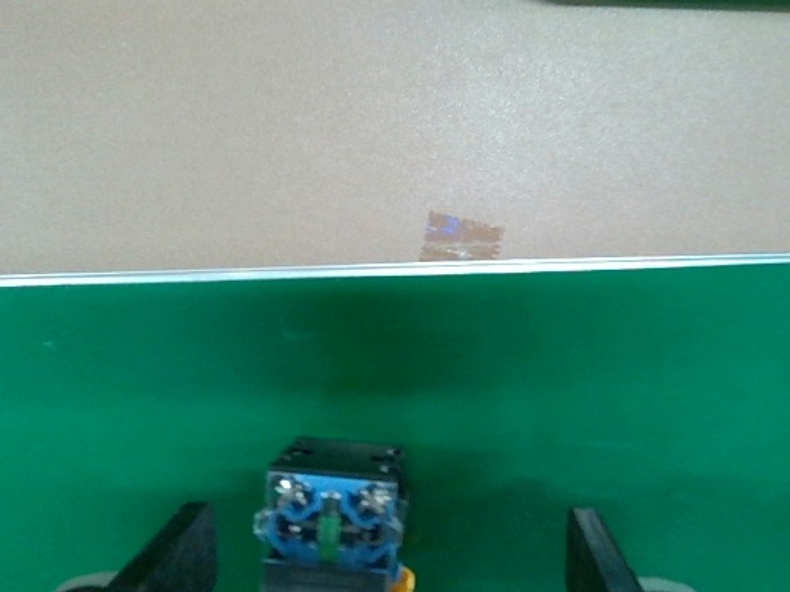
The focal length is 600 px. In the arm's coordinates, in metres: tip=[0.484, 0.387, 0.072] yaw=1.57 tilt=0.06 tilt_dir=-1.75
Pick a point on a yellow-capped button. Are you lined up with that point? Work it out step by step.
Yellow-capped button: at (332, 538)
Going straight down, the gripper lands at: (396, 521)
Error right in the picture ≈ -0.013 m
Error up in the picture ≈ 0.005 m (as if seen from straight overhead; perspective puts the point's pixel below the landing spot)
Picture right, in the arm's axes = (cos(yaw), sin(yaw)) = (cos(1.57), sin(1.57)) = (0.001, 1.000)
Picture up, in the arm's axes = (-sin(yaw), cos(yaw)) = (-1.000, 0.001)
Move = error right × picture right + error up × picture up = -0.013 × (0.001, 1.000) + 0.005 × (-1.000, 0.001) = (-0.005, -0.013) m
Target = tip + move = (0.484, 0.387) + (-0.005, -0.013) = (0.479, 0.374) m
Length of the move = √((-0.005)² + (-0.013)²) = 0.014 m
Lined up (within 0.02 m)? 0.014 < 0.02, so yes
